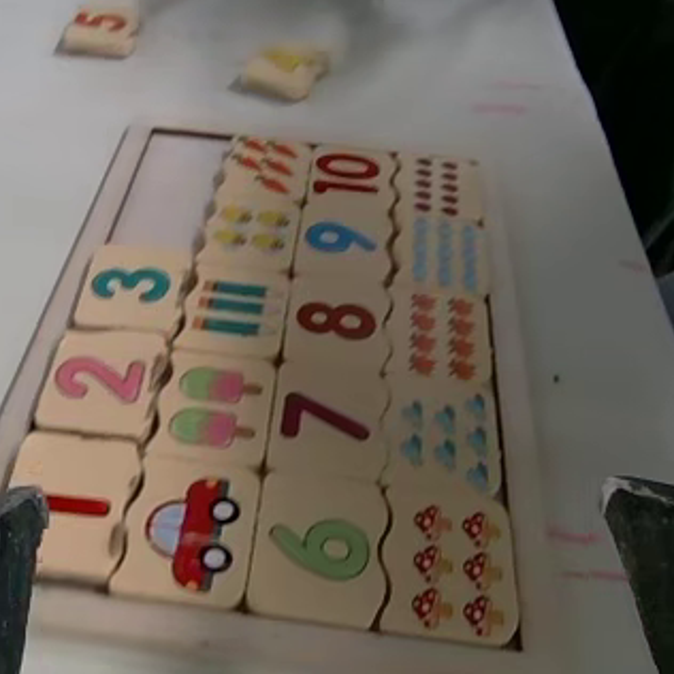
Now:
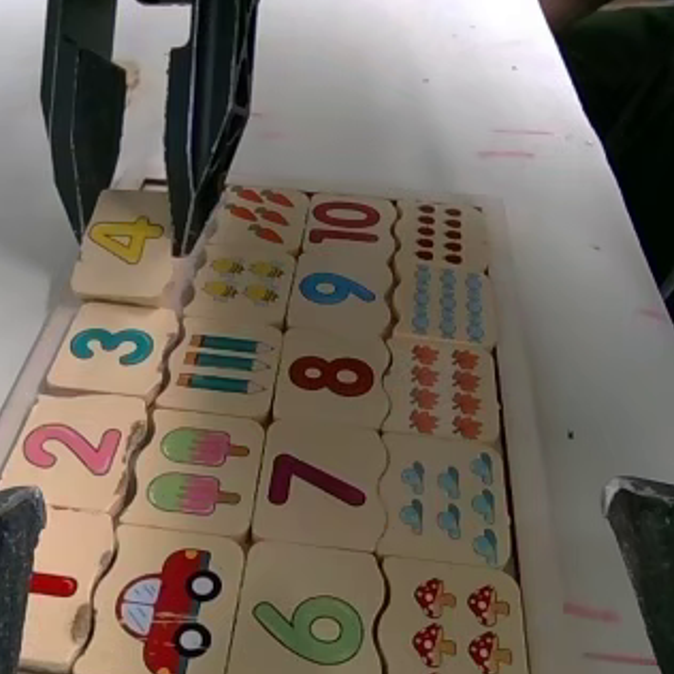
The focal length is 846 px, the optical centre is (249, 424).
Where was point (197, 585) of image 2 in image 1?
[218, 510]
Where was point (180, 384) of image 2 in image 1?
[196, 327]
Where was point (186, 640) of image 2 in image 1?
[210, 558]
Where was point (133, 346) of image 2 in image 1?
[151, 283]
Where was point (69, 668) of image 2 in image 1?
[106, 581]
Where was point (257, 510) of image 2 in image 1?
[270, 443]
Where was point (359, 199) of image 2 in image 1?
[359, 151]
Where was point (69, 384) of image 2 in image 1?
[93, 321]
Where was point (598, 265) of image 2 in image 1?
[585, 218]
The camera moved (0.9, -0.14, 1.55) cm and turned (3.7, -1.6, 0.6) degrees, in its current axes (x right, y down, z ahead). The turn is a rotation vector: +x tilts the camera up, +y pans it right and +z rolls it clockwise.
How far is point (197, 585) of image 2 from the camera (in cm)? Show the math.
Same point in image 1: (218, 510)
Lens distortion: small
Without the rotation = (218, 510) rotated by (-3.7, 1.6, -0.6) degrees = (243, 566)
Parallax in x = 243 - 197 = 46 px
Pixels from centre = 243 - 249 = -6 px
Depth = (focal length · move right - pixels from centre · move ahead) / parallax = (846 · 0.9 - (-6) · 1.55) / 46 = (761.4 - (-9.3)) / 46 = 770.7 / 46 = 16.8 cm
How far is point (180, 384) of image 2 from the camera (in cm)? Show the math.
Same point in image 1: (196, 327)
Lens distortion: small
Without the rotation = (196, 327) rotated by (-3.7, 1.6, -0.6) degrees = (219, 383)
Parallax in x = 219 - 180 = 39 px
Pixels from centre = 219 - 249 = -30 px
Depth = (focal length · move right - pixels from centre · move ahead) / parallax = (846 · 0.9 - (-30) · 1.55) / 39 = (761.4 - (-46.5)) / 39 = 807.9 / 39 = 20.7 cm
